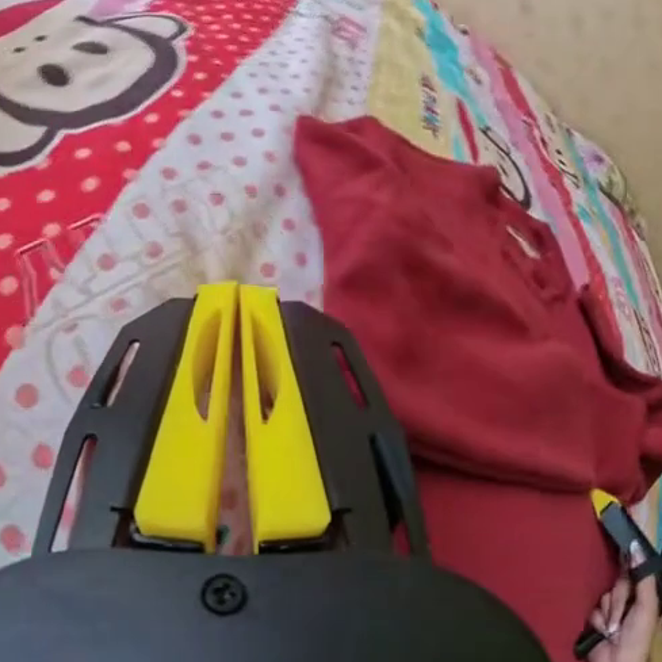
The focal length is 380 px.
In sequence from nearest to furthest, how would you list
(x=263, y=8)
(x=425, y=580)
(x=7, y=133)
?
(x=425, y=580) → (x=7, y=133) → (x=263, y=8)

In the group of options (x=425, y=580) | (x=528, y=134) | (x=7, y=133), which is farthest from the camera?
(x=528, y=134)

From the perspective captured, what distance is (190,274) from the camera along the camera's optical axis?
16.4 centimetres

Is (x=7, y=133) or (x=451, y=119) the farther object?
(x=451, y=119)

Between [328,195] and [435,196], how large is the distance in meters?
0.14

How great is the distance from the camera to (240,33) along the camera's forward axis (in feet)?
0.91

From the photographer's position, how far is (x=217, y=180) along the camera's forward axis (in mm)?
194

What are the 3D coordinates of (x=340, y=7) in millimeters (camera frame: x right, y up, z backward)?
(41, 465, -439)

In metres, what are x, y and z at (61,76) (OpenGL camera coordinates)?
(-0.162, 0.161, -0.164)

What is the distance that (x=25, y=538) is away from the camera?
0.09 m

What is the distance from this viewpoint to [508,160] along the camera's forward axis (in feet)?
1.78

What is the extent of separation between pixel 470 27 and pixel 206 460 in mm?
1551

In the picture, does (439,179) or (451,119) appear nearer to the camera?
(439,179)

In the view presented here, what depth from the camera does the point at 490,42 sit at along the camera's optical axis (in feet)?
3.55

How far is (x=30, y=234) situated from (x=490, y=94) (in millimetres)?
993

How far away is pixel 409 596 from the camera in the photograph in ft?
0.17

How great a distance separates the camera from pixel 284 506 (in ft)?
0.22

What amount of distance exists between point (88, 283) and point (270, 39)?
0.30 m

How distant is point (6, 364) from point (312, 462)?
0.12m

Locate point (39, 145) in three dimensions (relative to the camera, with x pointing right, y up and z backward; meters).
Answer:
(-0.147, 0.097, -0.143)

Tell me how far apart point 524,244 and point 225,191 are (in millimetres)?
368

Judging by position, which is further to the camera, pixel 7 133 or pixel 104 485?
pixel 7 133

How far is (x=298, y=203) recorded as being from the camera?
0.733 ft
